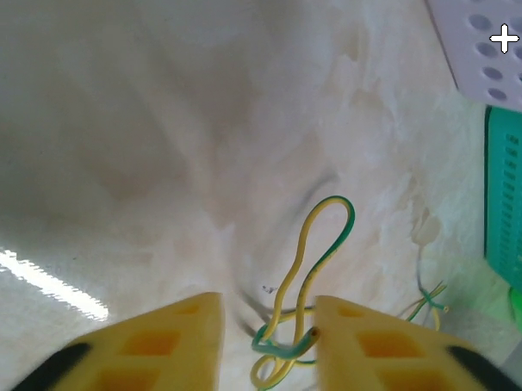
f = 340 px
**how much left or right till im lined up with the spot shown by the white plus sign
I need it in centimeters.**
Right: 8.9 cm.

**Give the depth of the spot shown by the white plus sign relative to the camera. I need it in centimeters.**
About 12.7 cm.

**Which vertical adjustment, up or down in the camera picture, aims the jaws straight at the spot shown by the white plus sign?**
Up.

